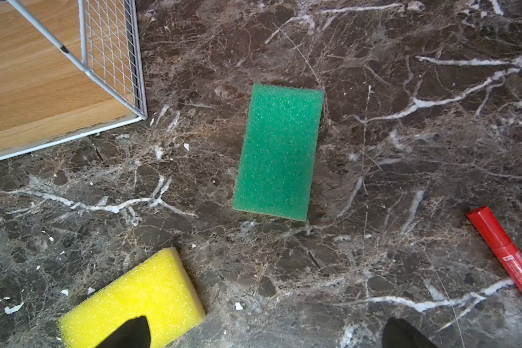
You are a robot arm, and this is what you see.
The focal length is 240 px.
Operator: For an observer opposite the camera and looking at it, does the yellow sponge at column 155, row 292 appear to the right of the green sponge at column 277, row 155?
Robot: yes
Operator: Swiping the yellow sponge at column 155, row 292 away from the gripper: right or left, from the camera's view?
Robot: left
